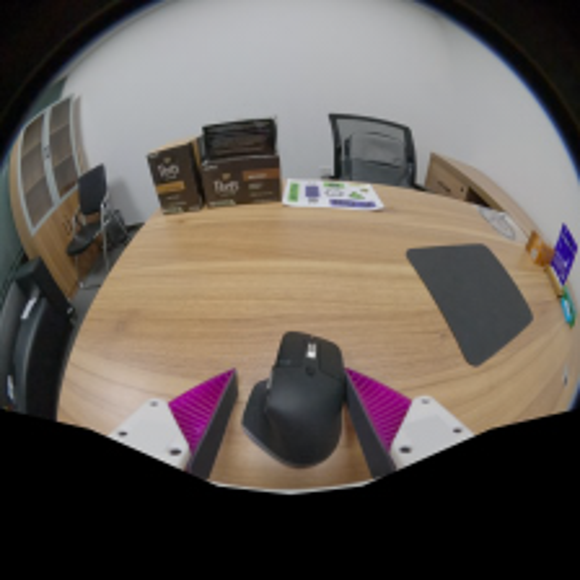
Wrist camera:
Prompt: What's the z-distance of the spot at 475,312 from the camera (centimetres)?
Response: About 23.3 centimetres

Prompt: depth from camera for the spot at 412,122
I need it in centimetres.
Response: About 109.8 centimetres

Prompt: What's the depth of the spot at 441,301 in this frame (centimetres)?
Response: About 24.9 centimetres

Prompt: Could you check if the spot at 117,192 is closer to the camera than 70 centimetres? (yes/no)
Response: No

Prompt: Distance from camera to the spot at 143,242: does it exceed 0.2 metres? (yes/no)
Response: Yes

